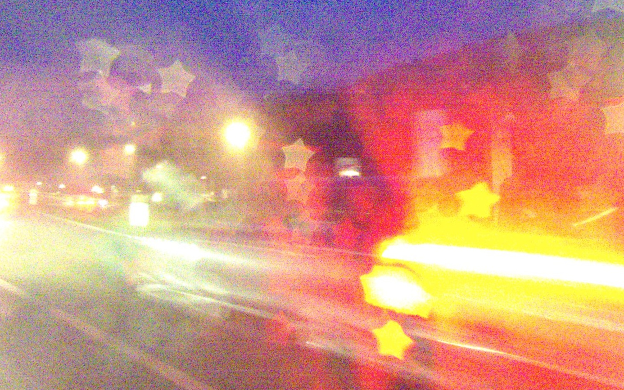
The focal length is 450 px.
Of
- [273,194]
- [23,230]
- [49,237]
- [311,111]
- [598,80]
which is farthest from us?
[598,80]

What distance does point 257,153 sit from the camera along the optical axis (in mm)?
50926

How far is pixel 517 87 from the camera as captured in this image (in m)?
73.1

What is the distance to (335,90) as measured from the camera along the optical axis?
197 feet

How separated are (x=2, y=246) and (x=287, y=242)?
7.48 m

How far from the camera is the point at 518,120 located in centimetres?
280

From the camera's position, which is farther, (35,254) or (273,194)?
(273,194)

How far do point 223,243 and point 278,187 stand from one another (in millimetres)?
31711

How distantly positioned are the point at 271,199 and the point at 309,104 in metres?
11.8

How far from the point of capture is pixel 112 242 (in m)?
12.0

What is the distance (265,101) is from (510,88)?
43743 mm

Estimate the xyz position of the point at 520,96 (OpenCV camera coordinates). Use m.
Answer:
(34.06, -15.62, 72.06)

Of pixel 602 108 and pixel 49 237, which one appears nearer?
pixel 49 237

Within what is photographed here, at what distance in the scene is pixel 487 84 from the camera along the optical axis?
70510mm

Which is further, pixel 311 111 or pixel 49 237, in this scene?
pixel 311 111

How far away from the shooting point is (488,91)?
236ft

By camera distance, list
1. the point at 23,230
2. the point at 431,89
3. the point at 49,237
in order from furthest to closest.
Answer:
1. the point at 431,89
2. the point at 23,230
3. the point at 49,237

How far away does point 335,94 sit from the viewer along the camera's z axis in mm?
59946

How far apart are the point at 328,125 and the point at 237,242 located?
118 ft

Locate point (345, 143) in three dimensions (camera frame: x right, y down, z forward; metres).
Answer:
(3.36, -4.97, 44.08)

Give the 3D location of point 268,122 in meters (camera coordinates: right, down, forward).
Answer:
(-5.14, -8.41, 53.07)

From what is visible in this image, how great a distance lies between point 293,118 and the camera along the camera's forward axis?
56022mm

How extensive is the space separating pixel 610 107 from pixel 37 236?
77.3 metres
